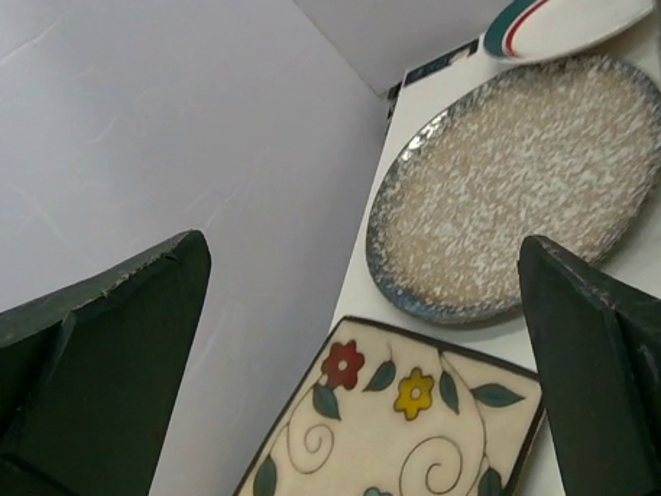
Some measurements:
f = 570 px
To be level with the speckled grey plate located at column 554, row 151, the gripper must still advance 9.1 inches.
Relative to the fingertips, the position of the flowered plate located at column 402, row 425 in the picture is lower.
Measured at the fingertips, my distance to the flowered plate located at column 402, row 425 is 10.8 inches.
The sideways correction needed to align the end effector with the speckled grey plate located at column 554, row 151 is 5.7 inches to the right.
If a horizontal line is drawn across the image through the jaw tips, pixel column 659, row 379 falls below it.
